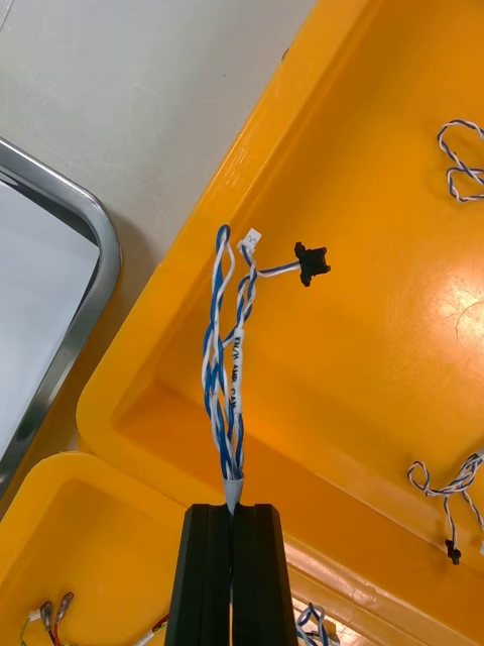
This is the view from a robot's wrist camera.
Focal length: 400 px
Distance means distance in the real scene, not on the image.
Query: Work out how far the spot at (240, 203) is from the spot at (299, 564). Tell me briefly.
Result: Around 17.5 cm.
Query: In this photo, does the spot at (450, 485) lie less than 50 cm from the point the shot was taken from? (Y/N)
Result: Y
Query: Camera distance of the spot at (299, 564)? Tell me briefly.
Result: Approximately 19.6 cm.
